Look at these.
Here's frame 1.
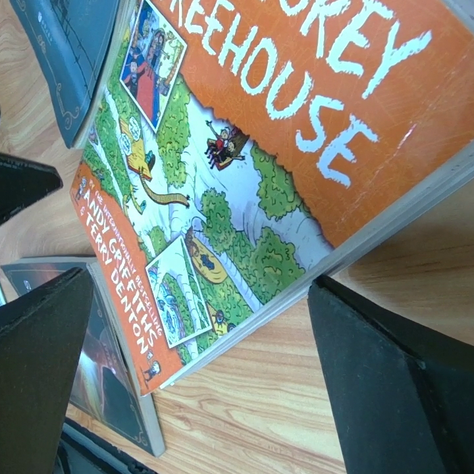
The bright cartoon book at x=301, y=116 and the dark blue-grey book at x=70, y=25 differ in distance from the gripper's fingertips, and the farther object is the dark blue-grey book.
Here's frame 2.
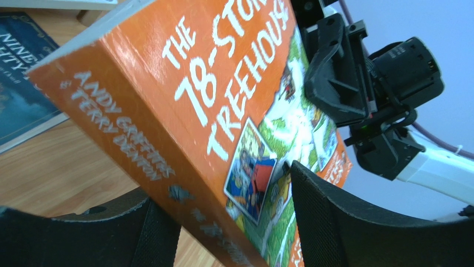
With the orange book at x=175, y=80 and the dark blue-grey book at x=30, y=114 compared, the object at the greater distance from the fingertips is the dark blue-grey book.
